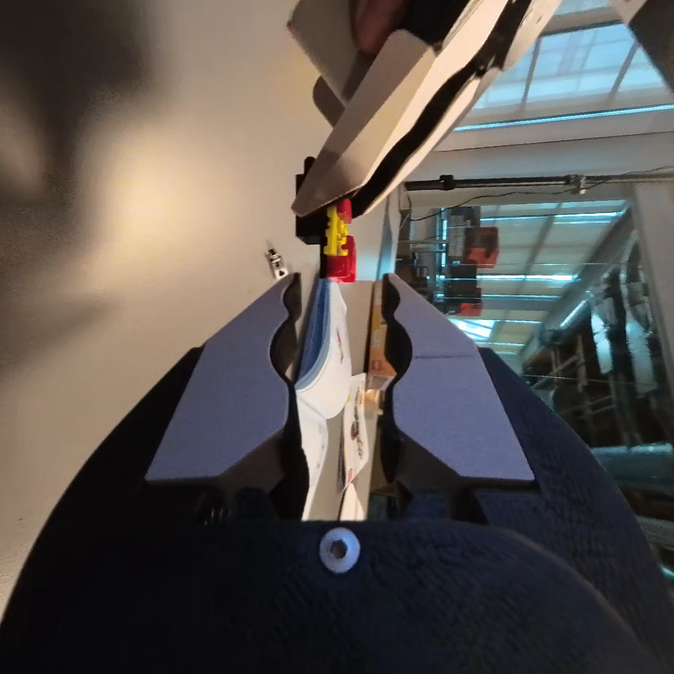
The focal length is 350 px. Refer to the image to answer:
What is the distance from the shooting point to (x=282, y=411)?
0.256 feet

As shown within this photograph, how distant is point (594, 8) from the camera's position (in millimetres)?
2165

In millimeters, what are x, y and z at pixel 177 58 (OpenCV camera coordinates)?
(-70, -124, 144)

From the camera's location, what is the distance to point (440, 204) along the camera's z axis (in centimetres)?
356.7

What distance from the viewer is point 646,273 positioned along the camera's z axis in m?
2.709

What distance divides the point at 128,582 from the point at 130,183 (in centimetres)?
13.2

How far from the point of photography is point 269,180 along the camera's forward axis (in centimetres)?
22.9

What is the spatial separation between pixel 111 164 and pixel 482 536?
0.154 m

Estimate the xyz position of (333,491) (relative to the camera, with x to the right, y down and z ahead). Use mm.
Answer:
(-4, 178, 429)

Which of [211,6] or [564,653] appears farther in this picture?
[211,6]

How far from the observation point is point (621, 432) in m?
3.915

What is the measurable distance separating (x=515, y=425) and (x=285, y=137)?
0.822 feet

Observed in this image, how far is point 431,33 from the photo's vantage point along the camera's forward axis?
0.092 metres

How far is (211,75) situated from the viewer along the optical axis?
0.166 metres

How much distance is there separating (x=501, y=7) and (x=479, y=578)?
0.157m

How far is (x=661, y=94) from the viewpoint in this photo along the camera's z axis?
8.479ft

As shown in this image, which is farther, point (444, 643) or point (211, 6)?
point (211, 6)

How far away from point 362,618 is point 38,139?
0.466 ft

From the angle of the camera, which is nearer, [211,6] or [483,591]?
[483,591]

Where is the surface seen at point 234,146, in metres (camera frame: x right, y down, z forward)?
(-0.058, -0.109, 0.190)

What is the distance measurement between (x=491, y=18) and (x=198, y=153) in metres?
0.133
